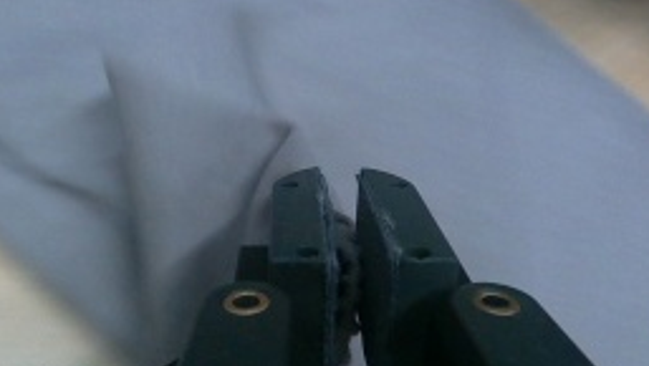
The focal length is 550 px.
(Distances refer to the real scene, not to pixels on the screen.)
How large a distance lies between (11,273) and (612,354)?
18.0 centimetres

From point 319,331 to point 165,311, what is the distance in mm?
68

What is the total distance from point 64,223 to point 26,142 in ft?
0.107

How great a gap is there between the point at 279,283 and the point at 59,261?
0.095 m

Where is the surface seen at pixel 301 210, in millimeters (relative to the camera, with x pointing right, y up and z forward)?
(-4, -5, 92)

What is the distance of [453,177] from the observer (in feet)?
0.680

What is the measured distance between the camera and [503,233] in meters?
0.196

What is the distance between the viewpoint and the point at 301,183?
0.338ft

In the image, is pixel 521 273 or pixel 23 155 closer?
pixel 23 155

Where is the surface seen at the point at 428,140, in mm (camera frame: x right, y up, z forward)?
(40, 17, 216)

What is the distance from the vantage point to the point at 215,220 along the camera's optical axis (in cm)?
15.7

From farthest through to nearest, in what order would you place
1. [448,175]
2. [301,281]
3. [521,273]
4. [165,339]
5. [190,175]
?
1. [448,175]
2. [521,273]
3. [190,175]
4. [165,339]
5. [301,281]

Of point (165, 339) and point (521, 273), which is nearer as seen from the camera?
point (165, 339)

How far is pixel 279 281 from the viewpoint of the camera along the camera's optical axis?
78mm

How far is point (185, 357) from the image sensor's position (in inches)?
2.37

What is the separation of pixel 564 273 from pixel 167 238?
132mm

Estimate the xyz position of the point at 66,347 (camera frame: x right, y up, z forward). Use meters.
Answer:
(-0.063, -0.040, 0.129)

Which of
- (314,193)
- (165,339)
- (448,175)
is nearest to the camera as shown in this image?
(314,193)

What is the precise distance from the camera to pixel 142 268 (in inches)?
5.68

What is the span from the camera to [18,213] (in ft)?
0.501

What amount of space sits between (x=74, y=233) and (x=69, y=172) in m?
0.021

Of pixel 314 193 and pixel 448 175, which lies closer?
pixel 314 193

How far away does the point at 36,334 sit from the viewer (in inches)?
5.37
